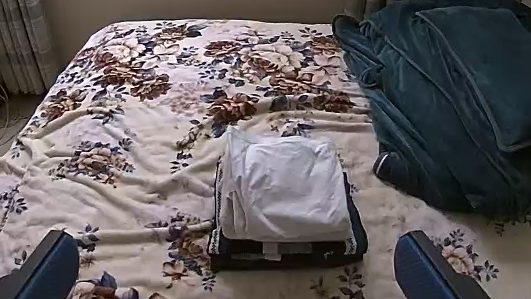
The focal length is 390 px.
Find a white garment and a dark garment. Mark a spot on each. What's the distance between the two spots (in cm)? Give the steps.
White garment: pixel (281, 187), depth ≈ 67.7 cm
Dark garment: pixel (490, 116), depth ≈ 74.9 cm
Gap across the image ≈ 52.6 cm
Depth gap = 74.9 - 67.7 = 7.2 cm
Distance = √(gap across the image² + depth gap²) = √(52.6² + 7.2²) = 53.1 cm
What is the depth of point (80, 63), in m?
1.30
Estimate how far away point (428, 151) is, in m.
0.84
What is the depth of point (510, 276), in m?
0.64
